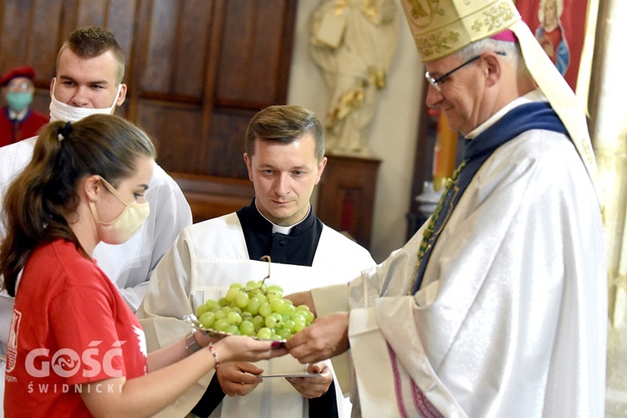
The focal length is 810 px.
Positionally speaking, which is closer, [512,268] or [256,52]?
[512,268]

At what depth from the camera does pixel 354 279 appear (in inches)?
105

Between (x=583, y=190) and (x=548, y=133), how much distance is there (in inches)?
7.0

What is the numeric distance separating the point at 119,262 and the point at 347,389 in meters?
1.15

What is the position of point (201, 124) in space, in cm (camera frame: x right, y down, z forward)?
(-115, -86, 827)

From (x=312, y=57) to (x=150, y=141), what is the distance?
248 inches

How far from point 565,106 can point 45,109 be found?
22.1ft

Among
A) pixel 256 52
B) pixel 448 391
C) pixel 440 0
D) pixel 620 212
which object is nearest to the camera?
pixel 448 391

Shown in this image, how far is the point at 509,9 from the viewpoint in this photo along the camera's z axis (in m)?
2.29

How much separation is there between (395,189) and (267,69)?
70.5 inches

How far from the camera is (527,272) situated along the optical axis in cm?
203

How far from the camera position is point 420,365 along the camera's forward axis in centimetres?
200

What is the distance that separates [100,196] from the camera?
1.97m

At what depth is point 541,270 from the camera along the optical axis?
2.03 meters

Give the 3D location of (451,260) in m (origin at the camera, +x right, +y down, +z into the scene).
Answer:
(0.35, 0.13, 2.03)

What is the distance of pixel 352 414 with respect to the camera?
2.35 meters

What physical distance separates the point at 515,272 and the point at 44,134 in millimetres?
1209

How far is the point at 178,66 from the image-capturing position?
26.9ft

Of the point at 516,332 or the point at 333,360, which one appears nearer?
the point at 516,332

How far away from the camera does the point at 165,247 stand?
3.34 metres

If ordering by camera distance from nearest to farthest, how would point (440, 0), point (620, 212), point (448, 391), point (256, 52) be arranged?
point (448, 391)
point (440, 0)
point (620, 212)
point (256, 52)

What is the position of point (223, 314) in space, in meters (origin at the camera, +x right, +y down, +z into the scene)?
(-0.24, 0.28, 2.16)

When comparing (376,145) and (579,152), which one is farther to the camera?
(376,145)
